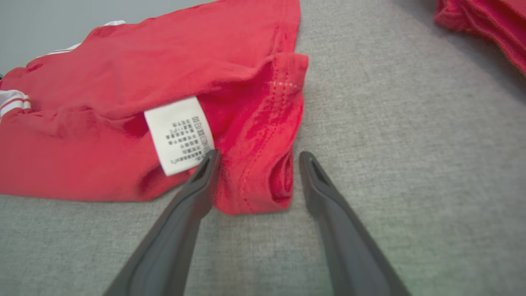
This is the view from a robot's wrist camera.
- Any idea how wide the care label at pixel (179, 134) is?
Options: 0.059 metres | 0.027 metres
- 0.027 metres
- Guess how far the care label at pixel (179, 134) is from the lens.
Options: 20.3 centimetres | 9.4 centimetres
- 9.4 centimetres
